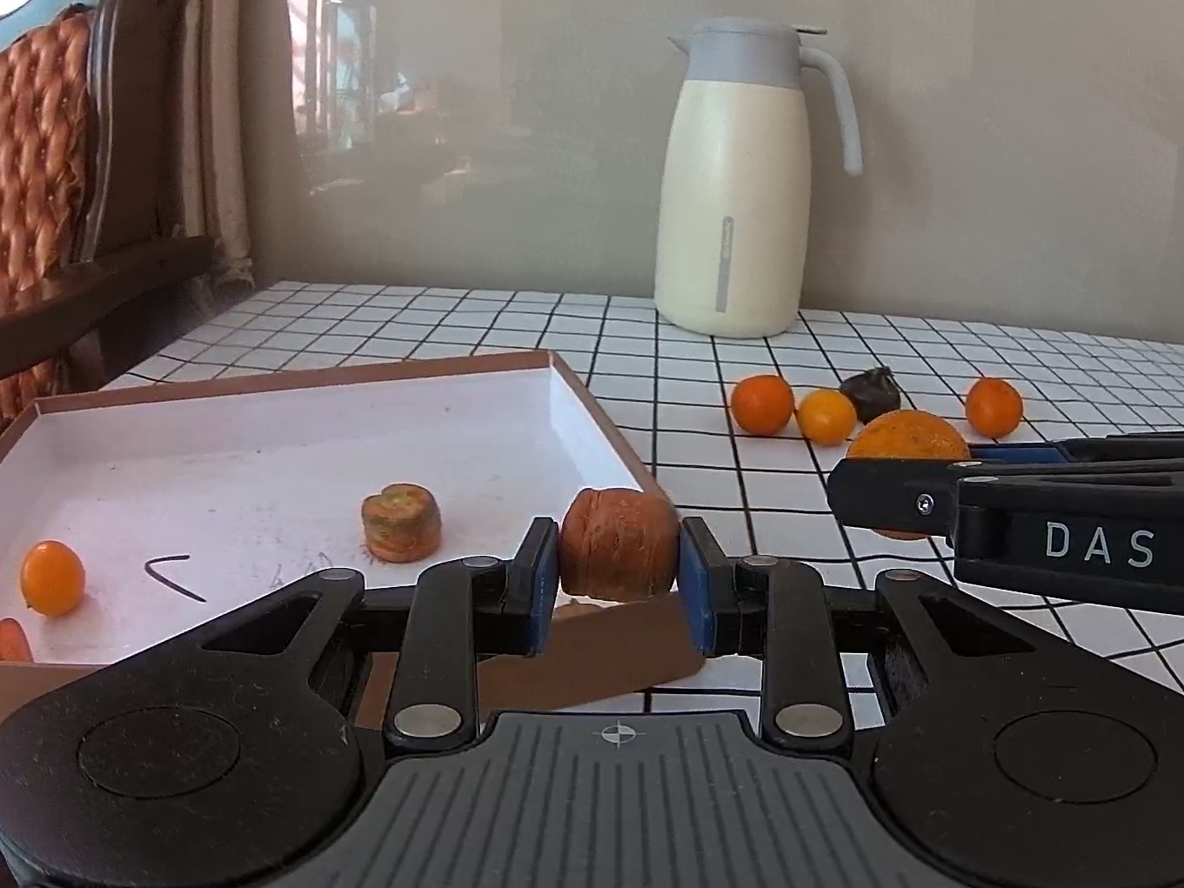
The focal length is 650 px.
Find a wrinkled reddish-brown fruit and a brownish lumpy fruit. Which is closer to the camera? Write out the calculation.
Wrinkled reddish-brown fruit: at (618, 544), depth ≈ 14.1 cm
Brownish lumpy fruit: at (400, 522), depth ≈ 26.1 cm
Compare the depths: 14.1 < 26.1
Answer: wrinkled reddish-brown fruit
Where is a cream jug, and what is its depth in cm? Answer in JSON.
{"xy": [733, 211], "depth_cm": 51.5}
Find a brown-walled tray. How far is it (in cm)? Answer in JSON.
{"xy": [594, 416], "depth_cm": 31.9}
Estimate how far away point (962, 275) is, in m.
0.654
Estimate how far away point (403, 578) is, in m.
0.257
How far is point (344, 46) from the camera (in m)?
0.610
